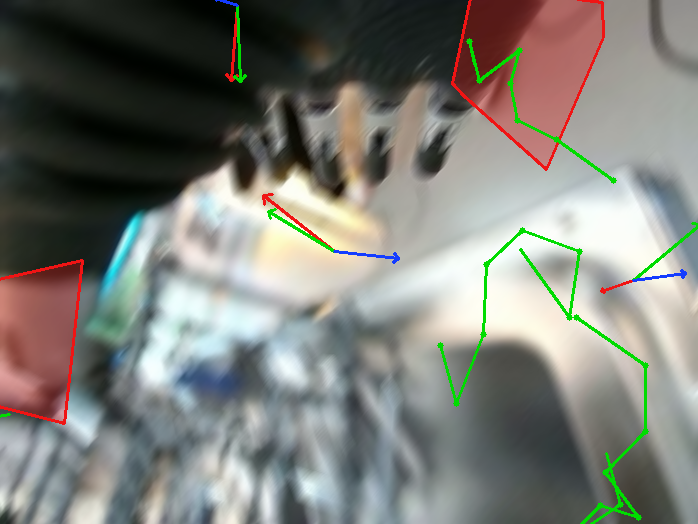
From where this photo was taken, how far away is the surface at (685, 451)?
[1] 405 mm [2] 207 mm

[2]

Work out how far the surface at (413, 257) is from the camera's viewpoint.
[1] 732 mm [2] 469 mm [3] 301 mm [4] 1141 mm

[2]

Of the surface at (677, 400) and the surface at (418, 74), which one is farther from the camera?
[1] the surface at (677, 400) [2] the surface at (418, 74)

[1]

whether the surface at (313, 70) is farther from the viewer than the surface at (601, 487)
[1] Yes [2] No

[2]

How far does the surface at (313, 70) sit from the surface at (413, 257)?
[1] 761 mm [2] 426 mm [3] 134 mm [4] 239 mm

[2]

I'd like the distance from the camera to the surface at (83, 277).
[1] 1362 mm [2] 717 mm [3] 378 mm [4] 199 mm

[4]

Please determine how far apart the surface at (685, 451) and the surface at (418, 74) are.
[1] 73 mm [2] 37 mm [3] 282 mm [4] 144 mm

[3]

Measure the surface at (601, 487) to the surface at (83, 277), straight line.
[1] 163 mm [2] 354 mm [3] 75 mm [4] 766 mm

[2]

